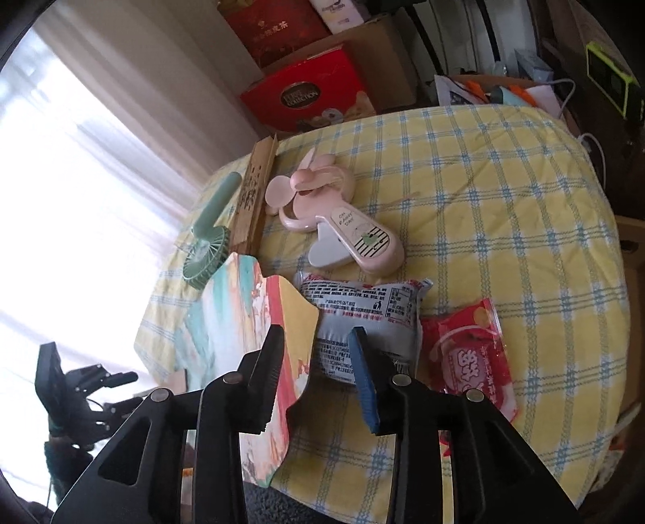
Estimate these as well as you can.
Give me the range from the camera to the red snack packet at (472, 355). [mm]

~109 mm.

I'd like the distance from the camera to the white snack packet at (363, 310). [mm]

~128 mm.

If you measured straight from pixel (373, 328) to the red snack packet at (472, 355) with a ruler, what would you get, in mm?

~59 mm.

Tell me whether pixel (481, 281) is closer to the camera than pixel (167, 327). (yes/no)

Yes.

Determine the distance from the white snack packet at (363, 310) to pixel (481, 281). [mm]

~80 mm.

